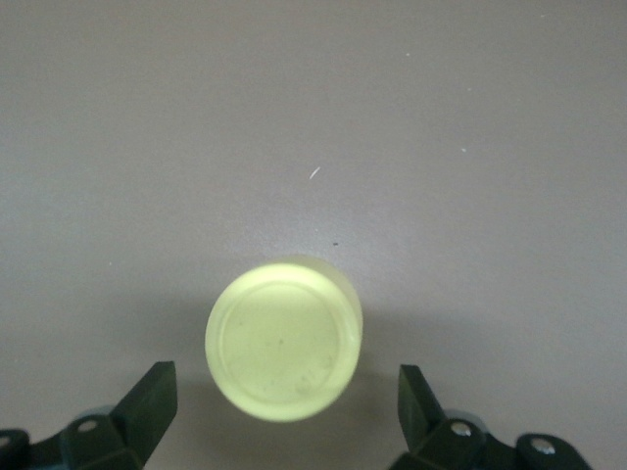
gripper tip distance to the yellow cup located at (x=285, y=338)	3.8 cm
